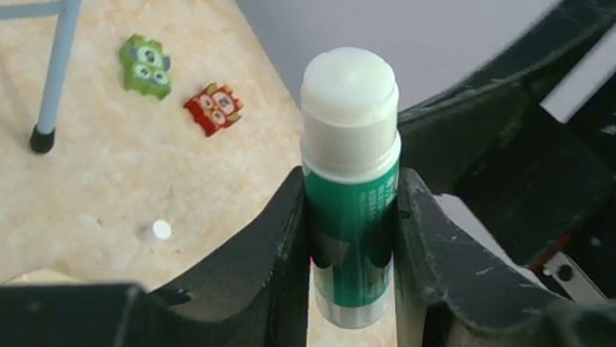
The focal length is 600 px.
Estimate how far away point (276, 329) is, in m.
0.078
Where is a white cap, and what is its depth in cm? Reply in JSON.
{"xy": [347, 87], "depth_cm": 10.5}
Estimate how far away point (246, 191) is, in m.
0.701
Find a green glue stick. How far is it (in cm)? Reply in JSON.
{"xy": [351, 143], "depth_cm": 10.7}
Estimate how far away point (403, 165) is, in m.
0.200
